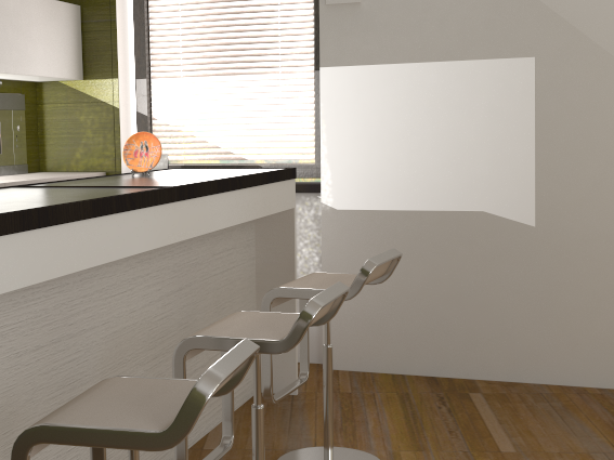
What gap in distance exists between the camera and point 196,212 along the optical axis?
11.4 ft

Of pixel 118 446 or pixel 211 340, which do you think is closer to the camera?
pixel 118 446

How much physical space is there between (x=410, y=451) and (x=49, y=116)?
310 centimetres

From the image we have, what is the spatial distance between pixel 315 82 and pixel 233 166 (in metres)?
0.69

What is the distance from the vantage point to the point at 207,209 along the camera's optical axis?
11.8ft

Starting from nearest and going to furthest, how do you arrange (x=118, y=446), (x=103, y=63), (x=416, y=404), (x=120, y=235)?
(x=118, y=446) < (x=120, y=235) < (x=416, y=404) < (x=103, y=63)

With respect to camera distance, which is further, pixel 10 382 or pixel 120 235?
pixel 120 235

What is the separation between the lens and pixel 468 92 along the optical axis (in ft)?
16.2

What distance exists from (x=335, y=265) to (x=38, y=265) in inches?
114

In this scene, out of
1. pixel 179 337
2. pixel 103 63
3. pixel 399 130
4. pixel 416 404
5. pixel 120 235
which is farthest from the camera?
pixel 103 63

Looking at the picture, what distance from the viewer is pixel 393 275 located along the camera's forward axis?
5146 millimetres

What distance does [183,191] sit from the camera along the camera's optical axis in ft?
11.0

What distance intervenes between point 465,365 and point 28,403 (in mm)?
2839

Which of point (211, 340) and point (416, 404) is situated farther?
point (416, 404)

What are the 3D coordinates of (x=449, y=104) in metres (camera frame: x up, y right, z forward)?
(0.64, 0.73, 4.97)

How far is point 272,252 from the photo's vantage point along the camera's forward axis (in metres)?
4.75

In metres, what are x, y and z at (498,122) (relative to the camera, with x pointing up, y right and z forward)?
(0.54, 0.96, 4.92)

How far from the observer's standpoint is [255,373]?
2.90 metres

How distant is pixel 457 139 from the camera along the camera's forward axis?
4.98 meters

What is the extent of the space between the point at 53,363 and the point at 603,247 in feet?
9.74

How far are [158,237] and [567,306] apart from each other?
2.54 metres

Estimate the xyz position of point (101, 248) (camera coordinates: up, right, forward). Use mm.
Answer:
(-54, -604, 2785)

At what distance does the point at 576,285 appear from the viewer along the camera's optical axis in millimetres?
4898
